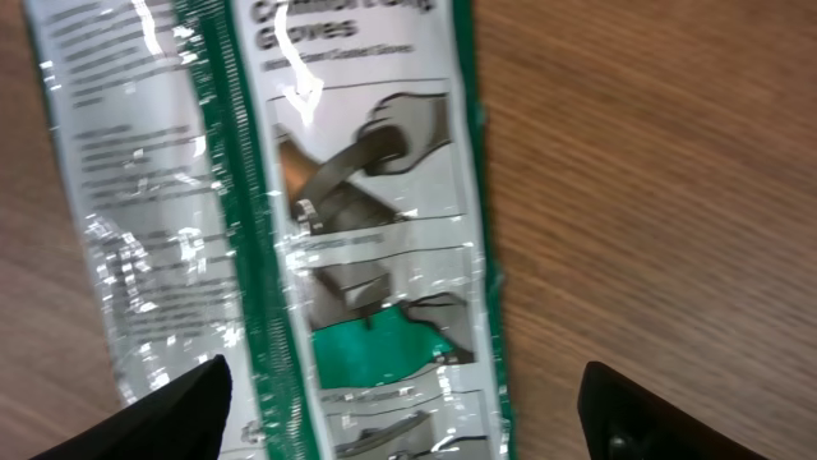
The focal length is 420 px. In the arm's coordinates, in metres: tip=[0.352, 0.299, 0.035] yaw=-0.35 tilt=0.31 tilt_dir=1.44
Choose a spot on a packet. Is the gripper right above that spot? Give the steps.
Packet: pixel (268, 123)
Spot straight below the gripper: (413, 318)
Error right in the image ≈ -0.047 m
Error up in the image ≈ 0.063 m
Image right, in the arm's axes = (cos(yaw), sin(yaw)) = (cos(-0.35), sin(-0.35)) = (0.939, -0.343)
Image up, in the arm's axes = (-sin(yaw), cos(yaw)) = (0.343, 0.939)
Move = error right × image right + error up × image up = -0.047 × (0.939, -0.343) + 0.063 × (0.343, 0.939) = (-0.023, 0.075) m
Target = tip + move = (0.352, 0.299) + (-0.023, 0.075) = (0.329, 0.374) m
Length of the move = √((-0.023)² + 0.075²) = 0.078 m
Lined up (within 0.02 m)? 0.078 ≥ 0.02, so no
